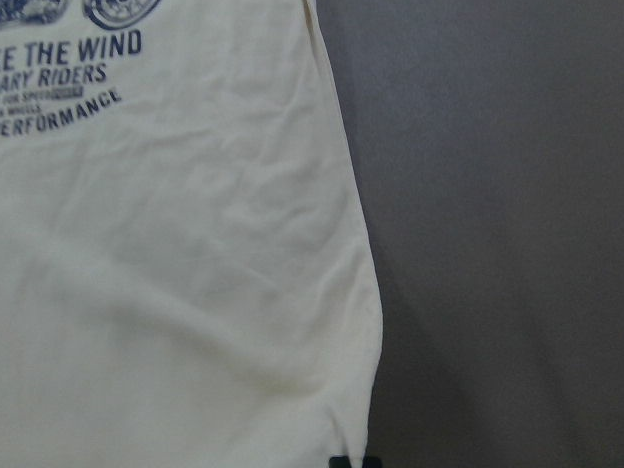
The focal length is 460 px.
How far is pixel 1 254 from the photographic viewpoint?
0.245 metres

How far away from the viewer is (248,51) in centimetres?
27.3

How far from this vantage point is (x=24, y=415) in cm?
21.9

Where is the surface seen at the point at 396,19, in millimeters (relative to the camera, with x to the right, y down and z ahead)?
(50, -126, 272)

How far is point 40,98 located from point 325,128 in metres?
0.171

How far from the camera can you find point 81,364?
224mm

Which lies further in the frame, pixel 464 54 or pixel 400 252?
pixel 464 54

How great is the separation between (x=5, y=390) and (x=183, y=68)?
0.637 feet

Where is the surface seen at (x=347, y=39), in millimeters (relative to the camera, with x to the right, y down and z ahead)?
(21, -114, 270)

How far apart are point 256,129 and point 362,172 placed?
6.4 cm

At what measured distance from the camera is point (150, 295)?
0.232m

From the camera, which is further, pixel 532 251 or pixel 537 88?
pixel 537 88

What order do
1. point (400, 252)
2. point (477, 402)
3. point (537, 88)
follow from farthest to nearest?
point (537, 88) > point (400, 252) > point (477, 402)

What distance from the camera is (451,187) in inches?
9.34

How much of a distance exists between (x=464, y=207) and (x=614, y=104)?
0.101 metres

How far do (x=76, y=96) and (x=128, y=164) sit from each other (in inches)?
2.30

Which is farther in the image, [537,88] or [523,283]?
[537,88]

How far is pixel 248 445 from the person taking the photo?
207 mm

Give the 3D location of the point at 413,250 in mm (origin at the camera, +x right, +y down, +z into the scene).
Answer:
(50, 8, 229)

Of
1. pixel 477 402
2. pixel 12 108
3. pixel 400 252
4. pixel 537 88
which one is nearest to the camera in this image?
pixel 477 402

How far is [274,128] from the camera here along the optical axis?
25.6 cm

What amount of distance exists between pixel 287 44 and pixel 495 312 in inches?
7.40

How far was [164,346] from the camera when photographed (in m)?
0.224
